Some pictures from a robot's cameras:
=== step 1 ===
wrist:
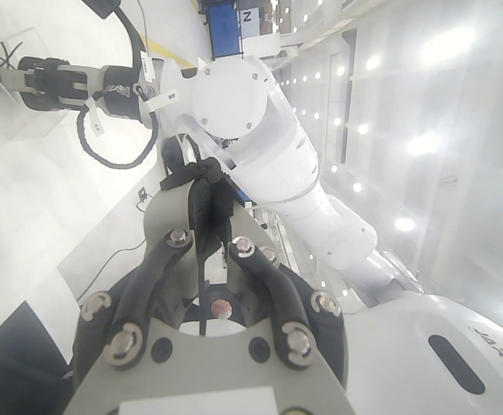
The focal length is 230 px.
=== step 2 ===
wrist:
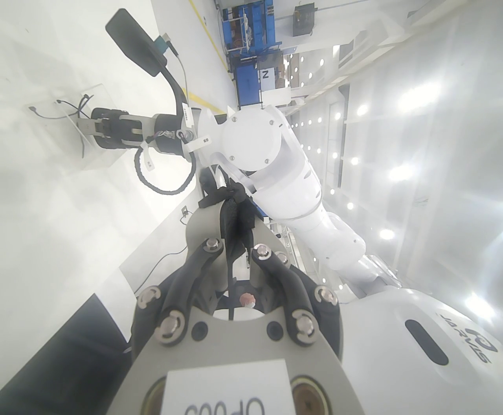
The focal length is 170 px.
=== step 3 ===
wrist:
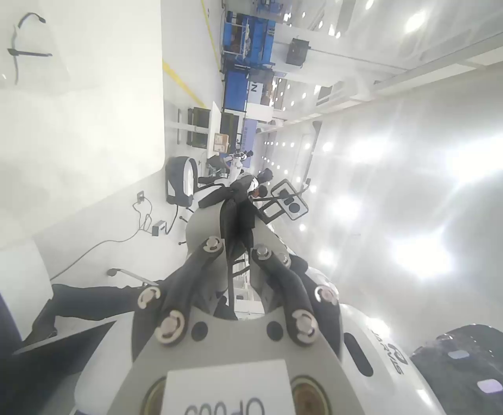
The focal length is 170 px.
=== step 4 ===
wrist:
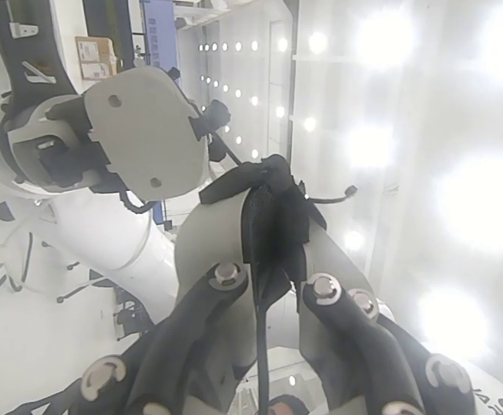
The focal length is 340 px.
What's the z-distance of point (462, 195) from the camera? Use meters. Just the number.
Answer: 3.87
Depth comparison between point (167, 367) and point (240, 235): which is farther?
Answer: point (240, 235)
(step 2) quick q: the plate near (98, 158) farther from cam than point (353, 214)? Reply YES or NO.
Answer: NO
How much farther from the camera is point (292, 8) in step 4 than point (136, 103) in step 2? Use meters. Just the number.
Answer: 5.45
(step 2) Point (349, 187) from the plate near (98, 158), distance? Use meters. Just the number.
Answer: 6.10
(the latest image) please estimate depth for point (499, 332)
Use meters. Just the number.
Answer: 3.75
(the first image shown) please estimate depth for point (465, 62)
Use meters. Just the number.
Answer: 3.68
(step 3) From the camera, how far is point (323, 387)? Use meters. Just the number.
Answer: 0.05
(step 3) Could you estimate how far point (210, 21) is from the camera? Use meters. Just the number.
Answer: 3.32
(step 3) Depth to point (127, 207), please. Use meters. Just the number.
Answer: 1.60
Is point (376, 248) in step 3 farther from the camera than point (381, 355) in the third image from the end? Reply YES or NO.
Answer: YES
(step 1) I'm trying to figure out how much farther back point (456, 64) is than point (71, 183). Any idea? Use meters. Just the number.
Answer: 3.46
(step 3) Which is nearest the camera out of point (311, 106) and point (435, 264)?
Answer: point (435, 264)
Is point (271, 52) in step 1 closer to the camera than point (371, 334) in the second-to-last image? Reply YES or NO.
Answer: NO
